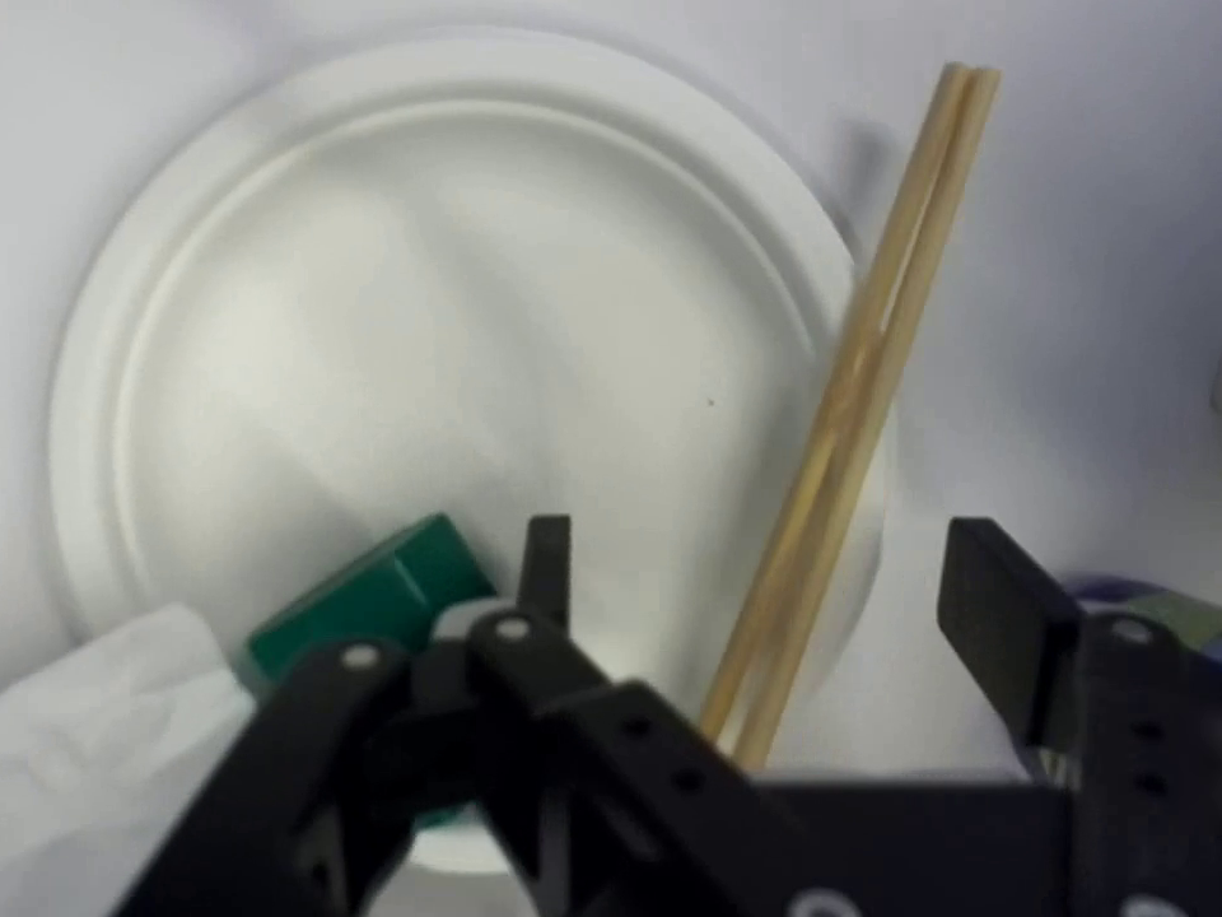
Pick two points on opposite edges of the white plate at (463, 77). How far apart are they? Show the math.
Real size ≈ 14.4 cm
Opposite edges: (78, 299), (817, 401)
Size in pixels = √((817 - 78)² + (401 - 299)²) = 746 px
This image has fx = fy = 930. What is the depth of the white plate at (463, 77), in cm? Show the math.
Distance = focal length · real size / size in pixels = 930 · 14.4 / 746 = 18.0 cm
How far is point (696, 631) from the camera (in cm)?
20.3
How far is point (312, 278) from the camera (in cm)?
17.9
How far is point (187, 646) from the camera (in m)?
0.166
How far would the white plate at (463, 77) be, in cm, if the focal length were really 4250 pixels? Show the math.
Distance = focal length · real size / size in pixels = 4250 · 14.4 / 746 = 82.0 cm
